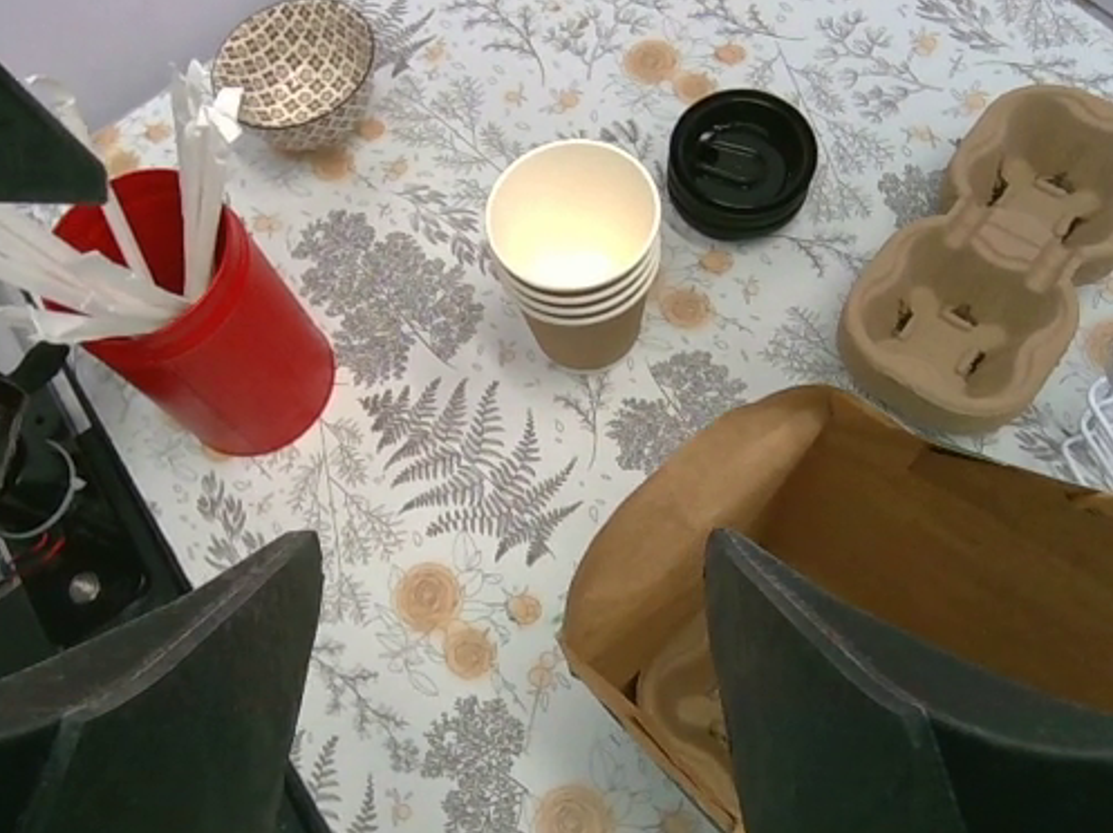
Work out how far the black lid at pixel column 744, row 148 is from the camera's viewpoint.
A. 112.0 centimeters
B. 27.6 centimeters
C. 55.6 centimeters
C

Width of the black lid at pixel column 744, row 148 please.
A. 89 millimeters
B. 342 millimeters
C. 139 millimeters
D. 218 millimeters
A

